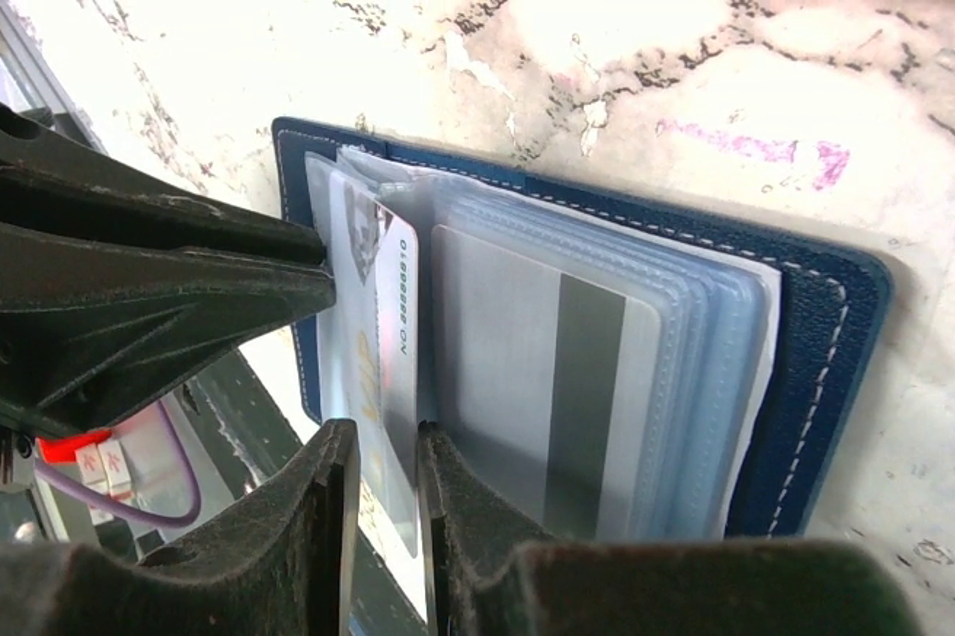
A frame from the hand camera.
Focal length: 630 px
Q: How should I move, left or right, to get my gripper in line with the card holder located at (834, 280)? Tell me briefly.
A: Should be right.
